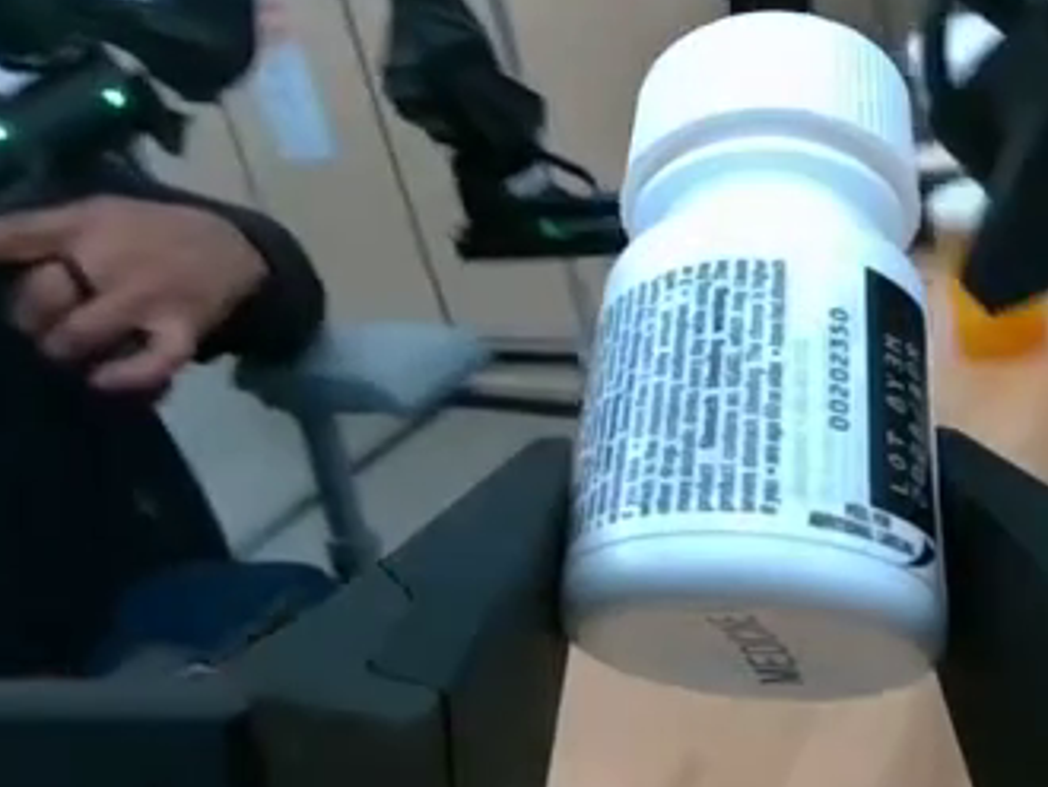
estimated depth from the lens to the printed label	3.5 inches.
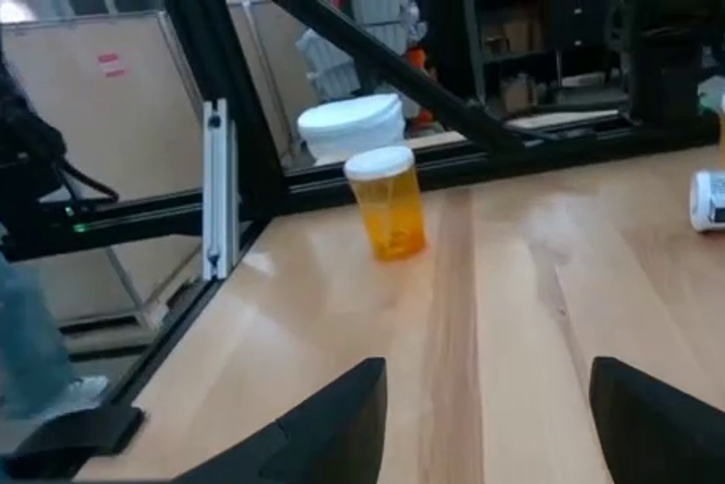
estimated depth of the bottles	13.1 inches.
